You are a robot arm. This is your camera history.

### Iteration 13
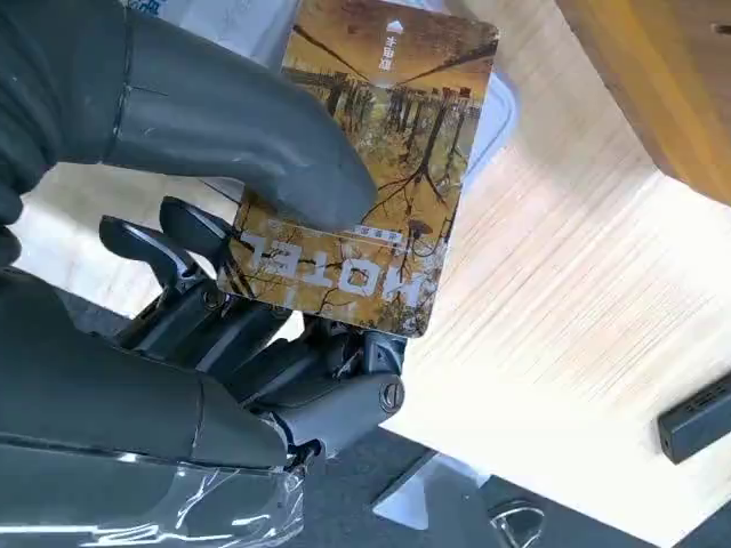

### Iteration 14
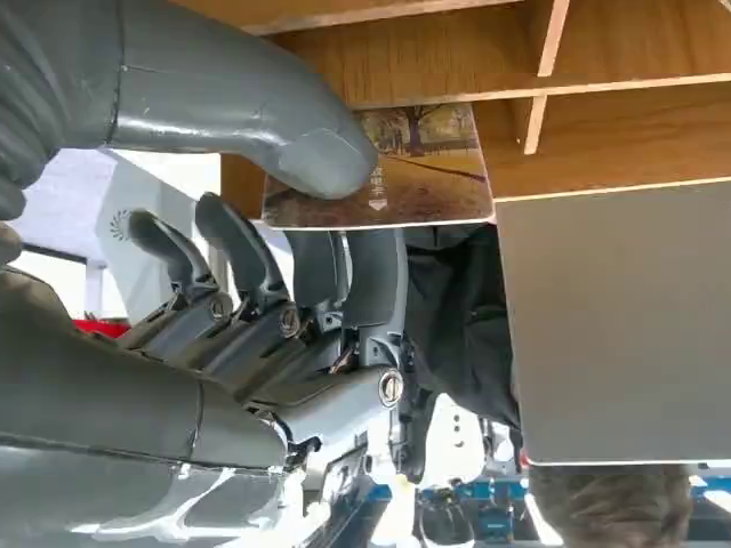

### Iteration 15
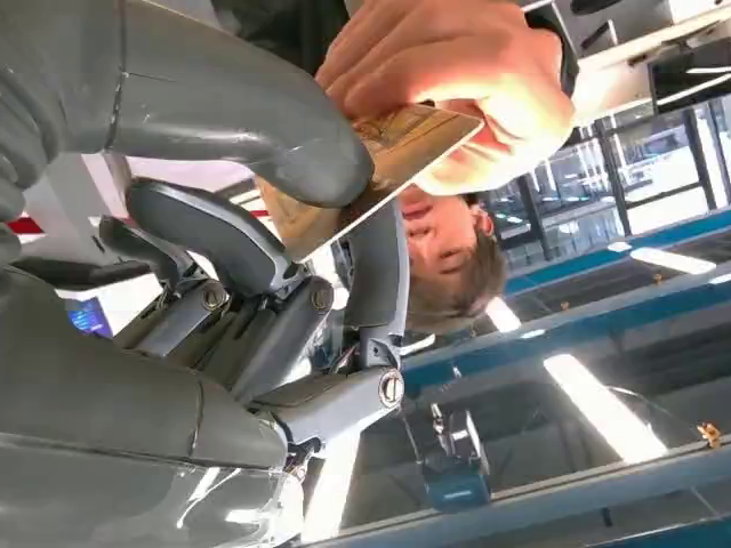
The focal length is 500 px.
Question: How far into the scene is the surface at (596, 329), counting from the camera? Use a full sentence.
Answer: The surface at (596, 329) sits 4073 mm from the camera.

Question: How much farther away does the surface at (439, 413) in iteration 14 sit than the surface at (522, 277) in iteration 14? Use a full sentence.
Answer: From the viewpoint, the surface at (439, 413) in iteration 14 is farther than the surface at (522, 277) in iteration 14 by approximately 1619 mm.

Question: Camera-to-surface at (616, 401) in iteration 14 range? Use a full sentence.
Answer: The camera is separated from the surface at (616, 401) in iteration 14 by 282 mm.

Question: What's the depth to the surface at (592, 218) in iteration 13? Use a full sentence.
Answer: The camera depth at the surface at (592, 218) in iteration 13 is 255 mm.

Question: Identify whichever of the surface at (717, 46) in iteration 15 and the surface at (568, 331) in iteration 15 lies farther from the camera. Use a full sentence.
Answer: Checking the surface at (717, 46) in iteration 15 against the surface at (568, 331) in iteration 15, the farther from the camera turns out to be the surface at (568, 331) in iteration 15.

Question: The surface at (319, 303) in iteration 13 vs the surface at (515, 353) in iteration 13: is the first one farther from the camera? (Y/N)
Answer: N

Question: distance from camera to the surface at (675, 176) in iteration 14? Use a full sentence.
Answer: From the lens, the surface at (675, 176) in iteration 14 is about 159 mm away.

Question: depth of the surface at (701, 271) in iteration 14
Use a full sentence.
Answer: The z-distance from the camera to the surface at (701, 271) in iteration 14 is 297 mm.

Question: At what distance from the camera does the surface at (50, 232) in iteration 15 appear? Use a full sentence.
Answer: Judging by eye, the surface at (50, 232) in iteration 15 is 1226 mm from the camera.

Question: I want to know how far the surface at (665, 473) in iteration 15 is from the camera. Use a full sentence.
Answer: The depth of the surface at (665, 473) in iteration 15 is 2182 mm.

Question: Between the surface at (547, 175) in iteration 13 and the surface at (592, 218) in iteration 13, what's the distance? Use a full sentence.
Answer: The surface at (547, 175) in iteration 13 and the surface at (592, 218) in iteration 13 sit about 41 mm from each other.

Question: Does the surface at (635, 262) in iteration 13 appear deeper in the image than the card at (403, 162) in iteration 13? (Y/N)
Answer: Y

